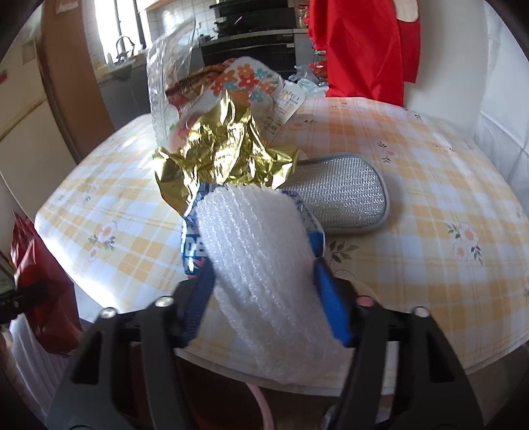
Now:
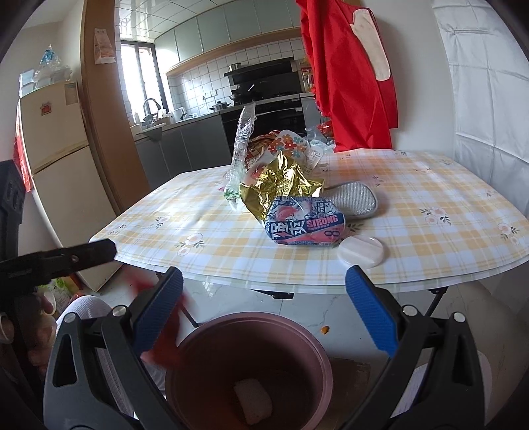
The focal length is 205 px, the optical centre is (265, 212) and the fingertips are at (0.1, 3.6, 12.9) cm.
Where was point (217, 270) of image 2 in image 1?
[117, 301]
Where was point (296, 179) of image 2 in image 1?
[247, 145]
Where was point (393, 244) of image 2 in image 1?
[402, 303]
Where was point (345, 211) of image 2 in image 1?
[330, 218]
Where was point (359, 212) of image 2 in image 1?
[356, 221]
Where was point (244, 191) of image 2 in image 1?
[161, 163]
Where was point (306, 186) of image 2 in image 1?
[264, 159]
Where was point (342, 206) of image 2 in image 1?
[326, 206]
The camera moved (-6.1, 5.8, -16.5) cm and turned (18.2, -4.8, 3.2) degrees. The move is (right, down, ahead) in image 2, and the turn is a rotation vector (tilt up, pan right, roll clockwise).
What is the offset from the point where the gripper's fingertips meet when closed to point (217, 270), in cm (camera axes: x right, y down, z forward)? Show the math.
In image 1: (117, 301)
Lens distortion: too large to triangulate
Estimated depth ≈ 29.4 cm
Right of the camera ≈ -7.2 cm
Down from the camera ≈ 8.8 cm
Offset = (right, down, depth) - fingertips = (-7.2, 8.8, 29.4) - (0.1, 3.6, 12.9) = (-7.3, 5.2, 16.5) cm
Would the fingertips close on that exact spot? no
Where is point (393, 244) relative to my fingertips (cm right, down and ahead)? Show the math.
In image 1: (402, 303)
Lens distortion: too large to triangulate
Estimated depth ≈ 25.7 cm
Right of the camera ≈ 19.1 cm
Down from the camera ≈ 4.8 cm
Offset = (right, down, depth) - fingertips = (19.1, 4.8, 25.7) - (0.1, 3.6, 12.9) = (19.0, 1.2, 12.8) cm
Would the fingertips close on that exact spot? no
